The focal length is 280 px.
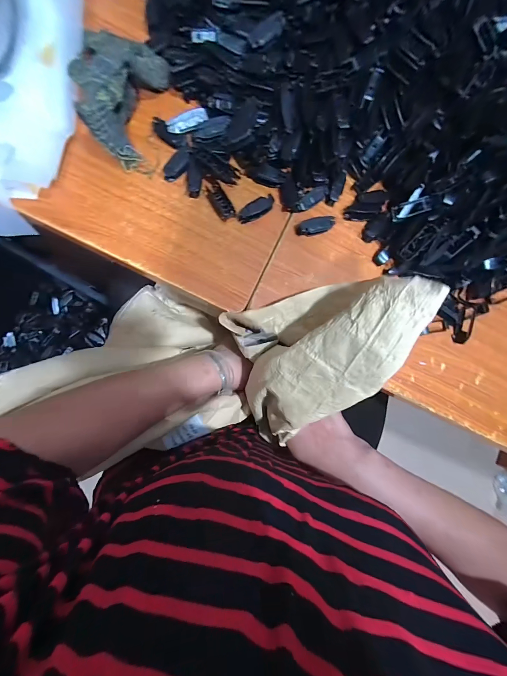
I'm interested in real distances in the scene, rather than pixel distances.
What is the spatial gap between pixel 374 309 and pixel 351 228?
183mm

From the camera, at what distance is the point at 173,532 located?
18.6cm

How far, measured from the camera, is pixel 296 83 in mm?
323

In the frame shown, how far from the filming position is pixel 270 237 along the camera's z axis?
36.3 cm

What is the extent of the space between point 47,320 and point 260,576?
0.911 m

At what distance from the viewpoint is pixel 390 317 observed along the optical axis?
0.240 meters

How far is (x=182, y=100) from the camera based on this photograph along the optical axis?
1.190ft

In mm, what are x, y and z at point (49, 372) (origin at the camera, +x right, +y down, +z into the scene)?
(-233, 40, 316)

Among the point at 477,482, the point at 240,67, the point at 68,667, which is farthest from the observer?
the point at 477,482

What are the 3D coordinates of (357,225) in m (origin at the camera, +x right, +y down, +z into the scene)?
(0.144, -0.155, 0.382)

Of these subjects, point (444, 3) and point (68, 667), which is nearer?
point (68, 667)

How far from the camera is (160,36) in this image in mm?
354

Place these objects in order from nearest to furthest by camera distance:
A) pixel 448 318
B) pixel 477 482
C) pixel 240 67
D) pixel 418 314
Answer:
1. pixel 418 314
2. pixel 240 67
3. pixel 448 318
4. pixel 477 482

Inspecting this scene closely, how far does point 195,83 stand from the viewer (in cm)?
34.5

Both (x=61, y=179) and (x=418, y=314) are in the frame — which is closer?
(x=418, y=314)

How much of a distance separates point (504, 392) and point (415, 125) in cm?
37.4

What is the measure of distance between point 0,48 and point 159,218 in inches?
8.94

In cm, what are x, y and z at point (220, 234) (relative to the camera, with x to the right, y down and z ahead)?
(-4.2, -13.2, 35.5)

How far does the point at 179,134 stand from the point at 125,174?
0.274 feet

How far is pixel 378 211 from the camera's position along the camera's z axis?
372 mm

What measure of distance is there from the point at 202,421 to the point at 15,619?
0.236 m

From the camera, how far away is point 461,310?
1.241 feet
